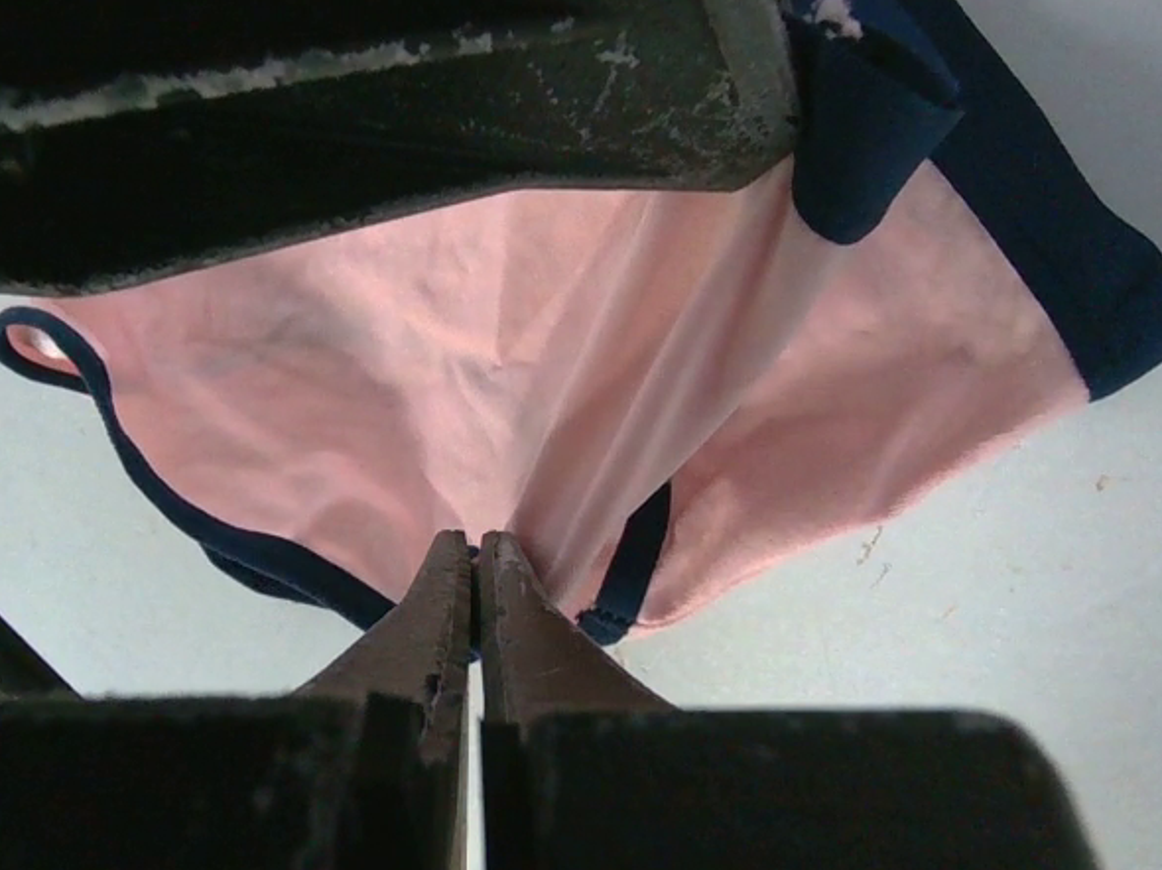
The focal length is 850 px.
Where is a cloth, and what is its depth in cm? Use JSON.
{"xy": [686, 378], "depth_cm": 12.3}
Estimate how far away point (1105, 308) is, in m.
0.129
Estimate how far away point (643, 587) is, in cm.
16.6
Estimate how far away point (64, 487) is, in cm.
28.8
